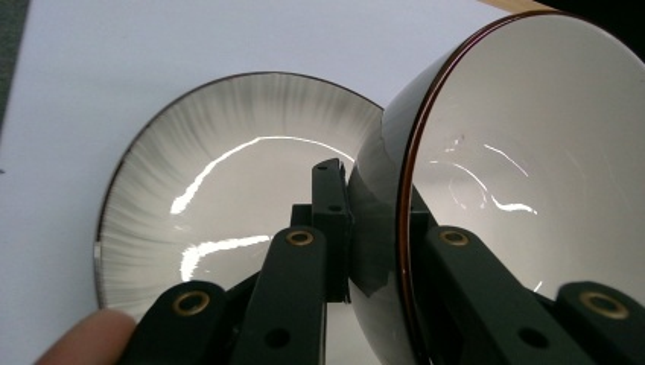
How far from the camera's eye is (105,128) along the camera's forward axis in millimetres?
162

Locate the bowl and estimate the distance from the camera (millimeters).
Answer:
[525, 145], 155 millimeters

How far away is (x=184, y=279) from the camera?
14.1 centimetres

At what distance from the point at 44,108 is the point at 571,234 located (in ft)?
0.858

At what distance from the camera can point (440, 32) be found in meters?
0.337

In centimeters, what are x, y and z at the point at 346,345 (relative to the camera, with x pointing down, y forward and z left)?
(8.1, 16.4, -1.2)

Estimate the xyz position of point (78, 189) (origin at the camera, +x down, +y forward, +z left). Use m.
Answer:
(0.003, 0.146, 0.109)

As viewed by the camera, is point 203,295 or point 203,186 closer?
point 203,295

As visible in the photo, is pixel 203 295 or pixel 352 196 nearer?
pixel 203 295

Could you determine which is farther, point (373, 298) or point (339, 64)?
point (339, 64)

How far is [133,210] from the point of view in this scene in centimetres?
13.0

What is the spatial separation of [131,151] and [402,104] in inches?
4.12

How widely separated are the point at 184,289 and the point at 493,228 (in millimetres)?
153

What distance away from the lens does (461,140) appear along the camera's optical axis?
15.3 centimetres

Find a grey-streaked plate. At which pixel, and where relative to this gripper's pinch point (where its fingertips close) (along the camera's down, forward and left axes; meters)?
(228, 175), offset (-0.006, 0.061, 0.059)

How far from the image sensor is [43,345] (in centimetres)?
12.0

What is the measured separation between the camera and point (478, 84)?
0.128 meters

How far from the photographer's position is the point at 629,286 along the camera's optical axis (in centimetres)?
14.5

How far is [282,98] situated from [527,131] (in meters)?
0.124
